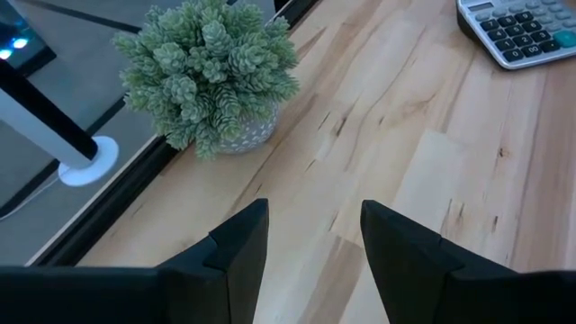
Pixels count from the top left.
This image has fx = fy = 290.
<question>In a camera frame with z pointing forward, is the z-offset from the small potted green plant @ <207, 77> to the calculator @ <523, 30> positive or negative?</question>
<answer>Positive</answer>
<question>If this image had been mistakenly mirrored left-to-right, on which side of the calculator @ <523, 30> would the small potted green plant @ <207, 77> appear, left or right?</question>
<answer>Right</answer>
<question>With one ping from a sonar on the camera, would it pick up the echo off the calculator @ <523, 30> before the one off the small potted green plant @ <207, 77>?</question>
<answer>No</answer>
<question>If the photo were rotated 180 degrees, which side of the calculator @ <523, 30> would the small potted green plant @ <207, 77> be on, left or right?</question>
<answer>Right</answer>
